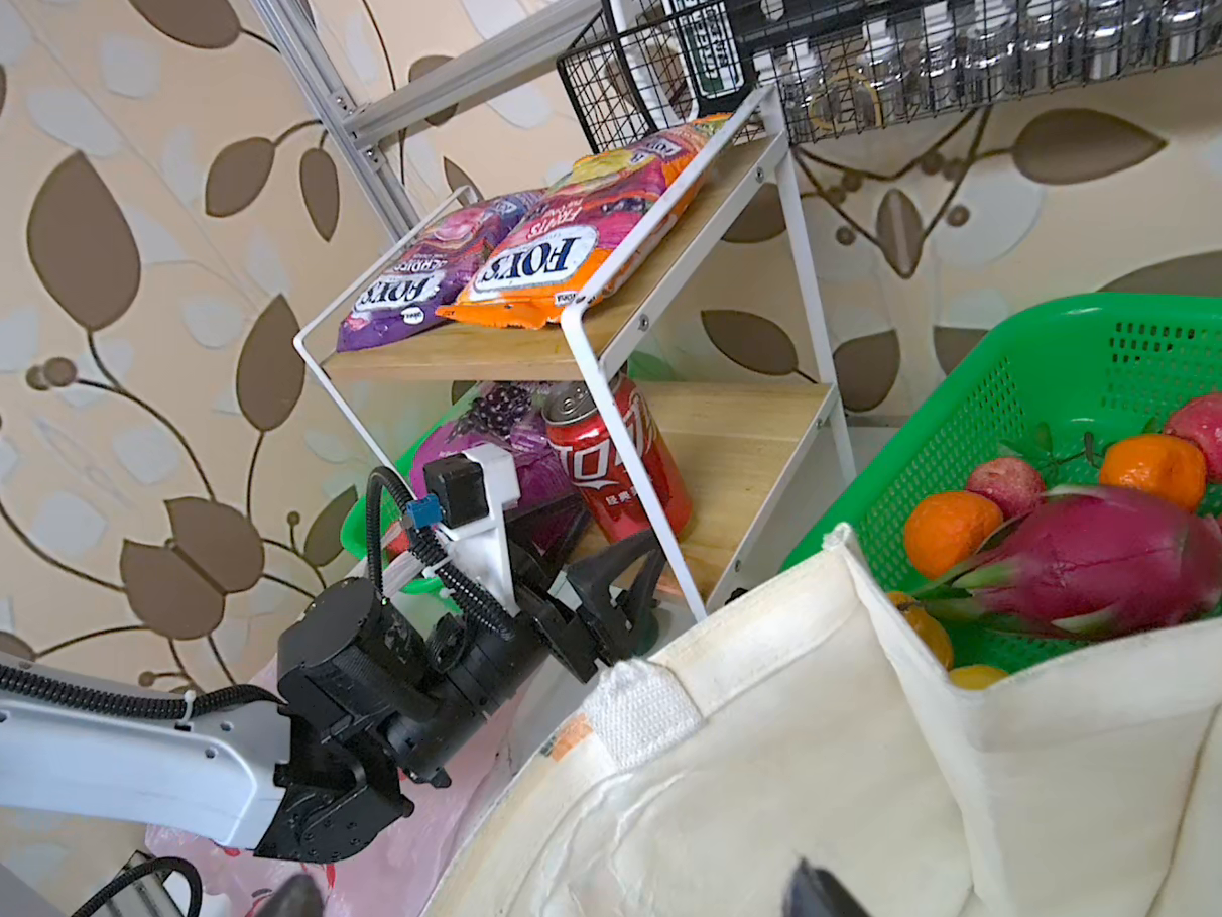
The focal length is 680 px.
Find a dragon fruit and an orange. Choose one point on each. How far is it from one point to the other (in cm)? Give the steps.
Dragon fruit: pixel (1107, 563), depth ≈ 40.3 cm
Orange: pixel (1147, 462), depth ≈ 45.6 cm
Gap in the image plane ≈ 9.3 cm
Depth gap = 45.6 - 40.3 = 5.3 cm
Distance = sqrt(gap in the image plane^2 + depth gap^2) = sqrt(9.3^2 + 5.3^2) = 10.7 cm
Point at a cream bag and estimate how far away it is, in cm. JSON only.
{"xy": [1107, 836], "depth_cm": 24.4}
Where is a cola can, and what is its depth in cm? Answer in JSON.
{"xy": [596, 471], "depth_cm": 42.0}
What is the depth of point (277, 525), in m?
0.85
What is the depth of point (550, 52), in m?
0.61
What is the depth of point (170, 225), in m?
0.73
